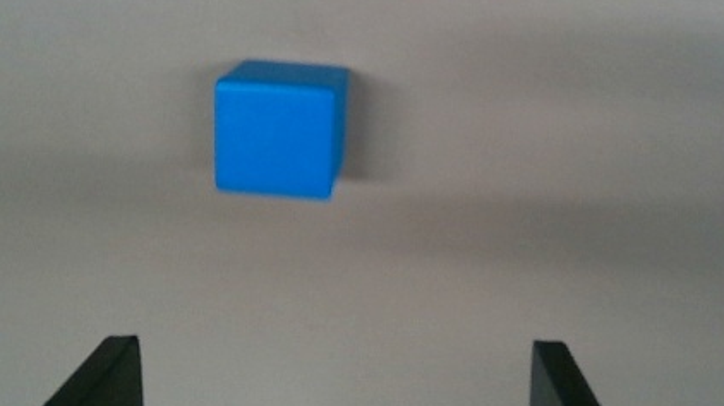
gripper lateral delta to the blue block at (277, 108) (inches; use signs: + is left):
1.3
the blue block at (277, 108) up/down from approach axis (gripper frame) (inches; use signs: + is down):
-1.9
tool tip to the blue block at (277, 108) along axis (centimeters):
11.6
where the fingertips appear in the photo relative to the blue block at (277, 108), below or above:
below
